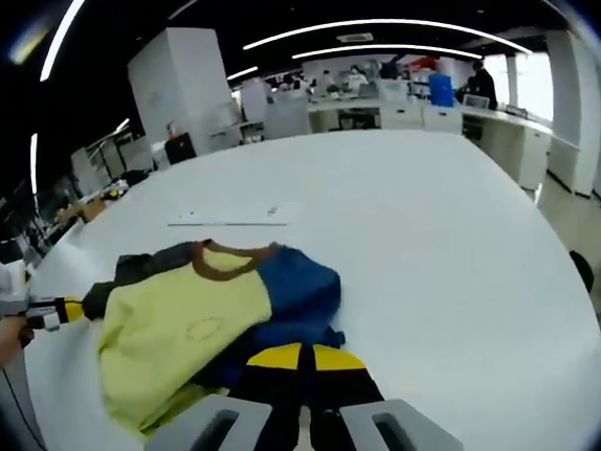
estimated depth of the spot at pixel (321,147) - 64.8cm
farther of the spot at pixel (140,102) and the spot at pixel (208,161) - The spot at pixel (140,102)
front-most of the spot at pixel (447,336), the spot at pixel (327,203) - The spot at pixel (447,336)
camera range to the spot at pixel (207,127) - 251.4cm
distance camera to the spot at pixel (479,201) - 27.5cm
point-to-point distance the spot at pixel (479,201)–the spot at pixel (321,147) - 47.7cm
